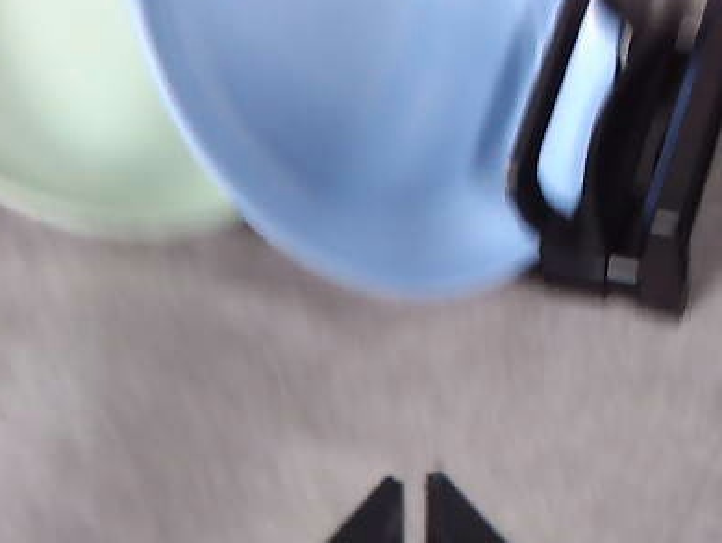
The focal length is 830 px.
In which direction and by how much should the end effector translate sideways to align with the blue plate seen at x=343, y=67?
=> 2.4cm to the left, more or less.
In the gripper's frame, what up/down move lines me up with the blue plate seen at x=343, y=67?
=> Shift 4.4cm up.
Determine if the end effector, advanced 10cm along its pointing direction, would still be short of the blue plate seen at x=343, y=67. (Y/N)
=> Y
